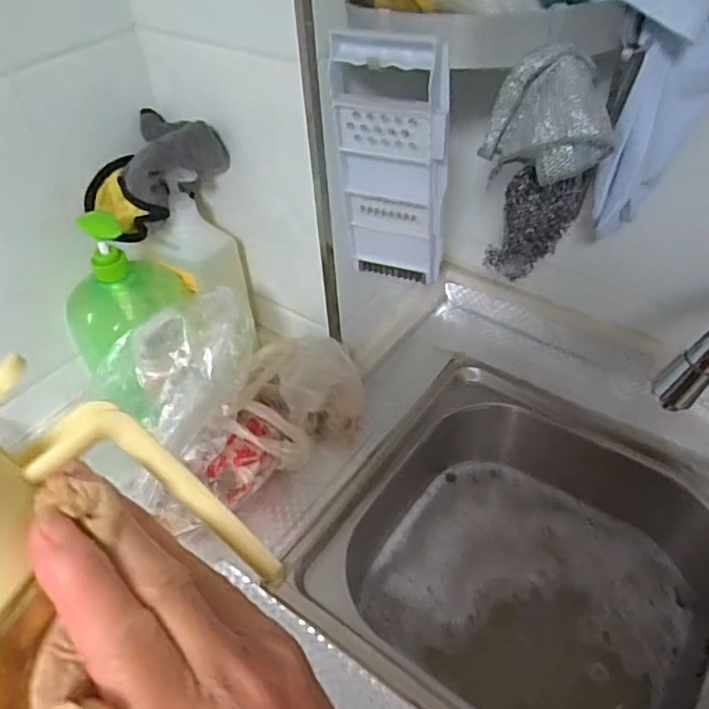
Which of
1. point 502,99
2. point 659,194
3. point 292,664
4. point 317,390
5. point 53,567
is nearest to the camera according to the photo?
point 53,567

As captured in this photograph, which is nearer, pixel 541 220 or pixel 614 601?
pixel 541 220

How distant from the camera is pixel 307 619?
0.571m

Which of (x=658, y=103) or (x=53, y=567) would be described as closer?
(x=53, y=567)

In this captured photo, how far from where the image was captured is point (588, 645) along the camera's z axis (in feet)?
2.188

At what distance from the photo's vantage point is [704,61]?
501 mm

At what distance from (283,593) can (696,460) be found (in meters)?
0.466

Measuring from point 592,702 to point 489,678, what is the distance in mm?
105

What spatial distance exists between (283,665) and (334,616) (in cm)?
43.0

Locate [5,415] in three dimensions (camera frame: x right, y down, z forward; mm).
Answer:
(-386, 67, 662)

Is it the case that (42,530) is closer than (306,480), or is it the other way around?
(42,530)

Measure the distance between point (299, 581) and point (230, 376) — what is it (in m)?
0.221

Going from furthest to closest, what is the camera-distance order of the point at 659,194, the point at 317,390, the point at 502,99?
1. the point at 659,194
2. the point at 317,390
3. the point at 502,99

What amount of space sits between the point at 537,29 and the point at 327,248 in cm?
27.8

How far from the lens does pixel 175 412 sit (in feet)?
1.894

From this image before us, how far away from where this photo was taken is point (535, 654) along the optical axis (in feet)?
2.177

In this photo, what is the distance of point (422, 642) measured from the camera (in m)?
0.677

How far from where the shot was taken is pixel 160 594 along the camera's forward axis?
17.0cm

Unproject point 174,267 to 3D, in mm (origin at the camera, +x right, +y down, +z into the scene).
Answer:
(-196, -95, 654)

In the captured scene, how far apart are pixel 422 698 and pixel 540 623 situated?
226 millimetres

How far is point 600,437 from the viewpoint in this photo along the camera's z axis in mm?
740

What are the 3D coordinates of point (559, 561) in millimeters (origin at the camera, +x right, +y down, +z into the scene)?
(255, 257, 741)

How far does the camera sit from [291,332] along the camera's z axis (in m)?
0.747
